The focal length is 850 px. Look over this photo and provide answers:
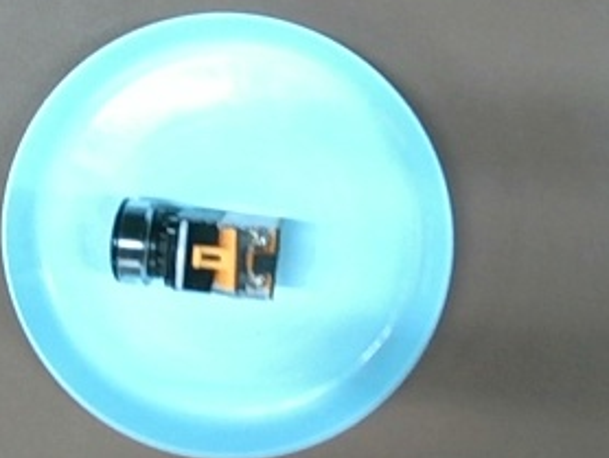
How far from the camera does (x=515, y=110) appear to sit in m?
0.36

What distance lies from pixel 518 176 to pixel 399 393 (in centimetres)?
10.7

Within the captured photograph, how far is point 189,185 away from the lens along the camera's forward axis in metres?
0.36

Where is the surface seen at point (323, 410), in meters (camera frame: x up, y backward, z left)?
(-0.079, -0.366, -0.008)

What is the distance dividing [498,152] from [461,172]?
0.057 feet

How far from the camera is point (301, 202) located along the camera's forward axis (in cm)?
35.8

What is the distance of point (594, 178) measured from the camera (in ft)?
1.19

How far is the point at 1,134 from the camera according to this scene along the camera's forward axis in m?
0.36

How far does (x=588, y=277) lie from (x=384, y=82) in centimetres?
12.3

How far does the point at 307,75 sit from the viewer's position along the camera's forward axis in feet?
1.13

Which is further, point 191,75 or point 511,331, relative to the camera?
point 511,331

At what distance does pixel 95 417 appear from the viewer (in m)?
0.38

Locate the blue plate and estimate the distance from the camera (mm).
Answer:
(220,395), 371 mm

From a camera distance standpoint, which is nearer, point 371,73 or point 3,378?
point 371,73

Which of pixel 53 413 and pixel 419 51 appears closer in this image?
pixel 419 51

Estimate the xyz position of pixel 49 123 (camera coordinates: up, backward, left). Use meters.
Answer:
(0.042, -0.344, 0.104)

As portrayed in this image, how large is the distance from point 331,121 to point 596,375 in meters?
0.16

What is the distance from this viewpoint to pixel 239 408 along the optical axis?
0.37 m
